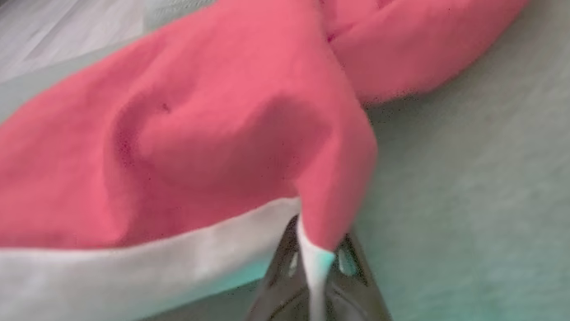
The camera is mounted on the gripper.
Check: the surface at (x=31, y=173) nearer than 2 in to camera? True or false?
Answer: false
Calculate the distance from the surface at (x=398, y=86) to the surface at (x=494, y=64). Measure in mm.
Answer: 54 mm
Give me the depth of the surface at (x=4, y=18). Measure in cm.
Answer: 225 cm
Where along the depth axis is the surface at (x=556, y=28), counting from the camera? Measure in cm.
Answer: 18 cm
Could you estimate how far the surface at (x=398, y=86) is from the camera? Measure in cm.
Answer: 15 cm
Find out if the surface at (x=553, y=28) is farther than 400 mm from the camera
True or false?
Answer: false
